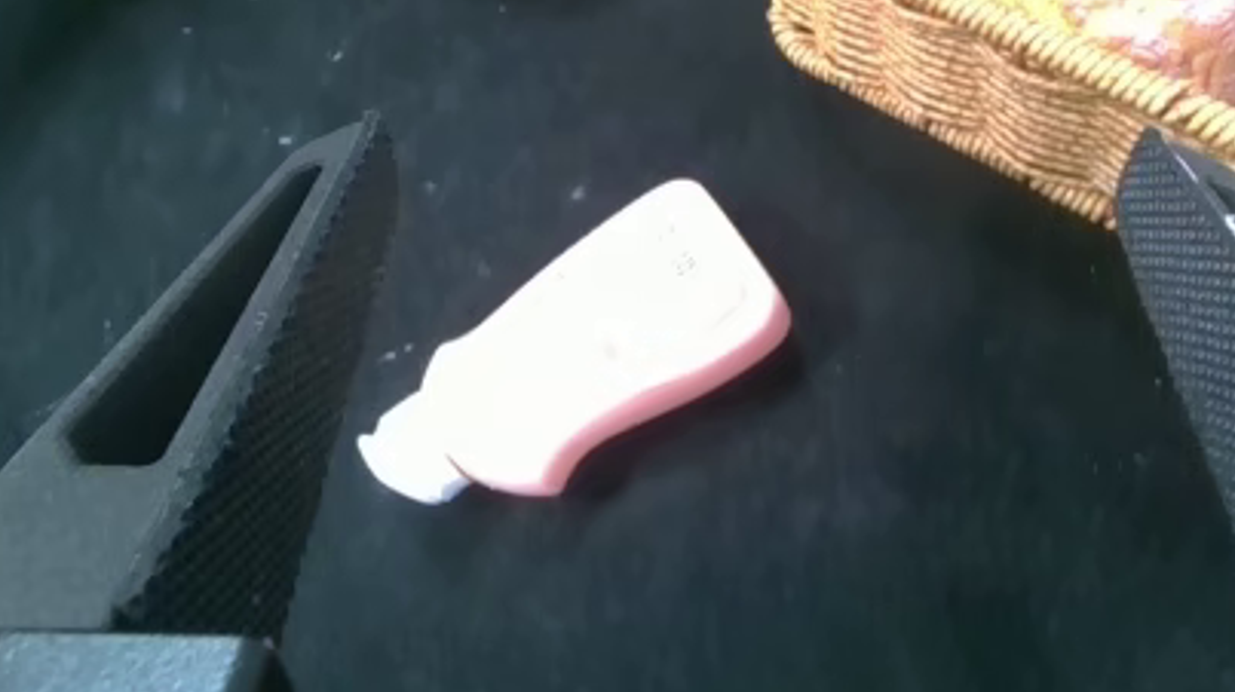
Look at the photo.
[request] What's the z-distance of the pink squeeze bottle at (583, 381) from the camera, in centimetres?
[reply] 25.2 centimetres
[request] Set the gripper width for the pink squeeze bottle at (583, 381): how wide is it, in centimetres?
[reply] 4.7 centimetres
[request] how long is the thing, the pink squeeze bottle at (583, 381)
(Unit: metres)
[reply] 0.111 metres
